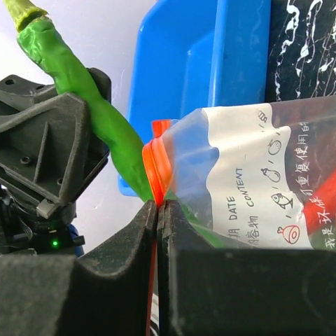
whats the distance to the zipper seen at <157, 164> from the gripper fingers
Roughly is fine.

Looks like 2 centimeters.

